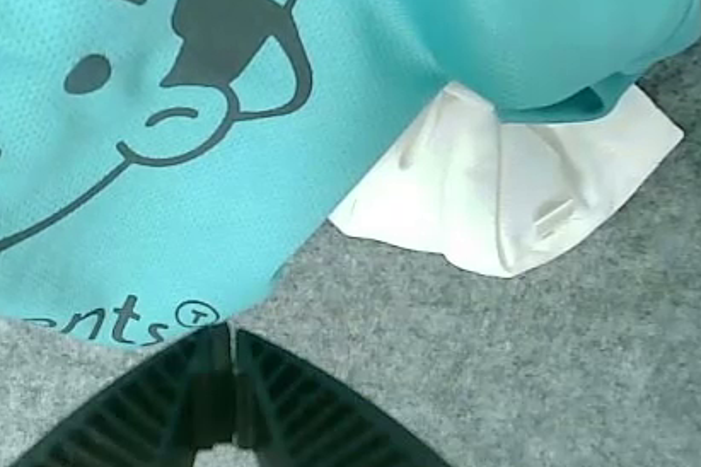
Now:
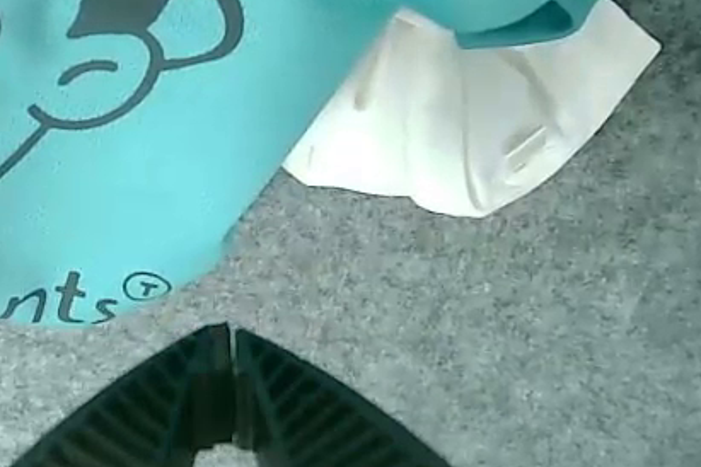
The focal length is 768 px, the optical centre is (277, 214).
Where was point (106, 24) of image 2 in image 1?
[195, 77]
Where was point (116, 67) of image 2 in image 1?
[197, 114]
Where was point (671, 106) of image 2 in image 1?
[691, 190]
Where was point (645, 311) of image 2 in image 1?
[658, 381]
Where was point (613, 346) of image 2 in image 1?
[625, 413]
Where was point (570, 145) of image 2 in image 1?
[595, 218]
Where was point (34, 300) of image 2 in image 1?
[94, 318]
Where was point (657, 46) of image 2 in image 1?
[680, 134]
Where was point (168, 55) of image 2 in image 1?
[243, 107]
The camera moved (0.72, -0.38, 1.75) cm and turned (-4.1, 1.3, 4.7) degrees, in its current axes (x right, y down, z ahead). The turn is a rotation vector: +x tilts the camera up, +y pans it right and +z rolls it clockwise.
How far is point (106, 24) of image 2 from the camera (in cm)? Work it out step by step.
Same point in image 1: (195, 77)
Lens distortion: small
With the camera's turn undone = (195, 77) rotated by (4.1, -1.3, -4.7) degrees = (163, 27)
Shift in x = 163 − 106 = 57 px
Pixels from centre = 163 − 277 = -114 px
Depth = (focal length × move right − pixels from centre × move ahead) / shift = (768 × 0.72 − (-114) × 1.75) / 57 = (552.96 − (-199.5)) / 57 = 752.46 / 57 = 13.2 cm
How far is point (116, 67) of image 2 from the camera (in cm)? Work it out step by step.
Same point in image 1: (197, 114)
Lens distortion: small
With the camera's turn undone = (197, 114) rotated by (4.1, -1.3, -4.7) degrees = (168, 65)
Shift in x = 168 − 116 = 52 px
Pixels from centre = 168 − 277 = -109 px
Depth = (focal length × move right − pixels from centre × move ahead) / shift = (768 × 0.72 − (-109) × 1.75) / 52 = (552.96 − (-190.75)) / 52 = 743.71 / 52 = 14.3 cm
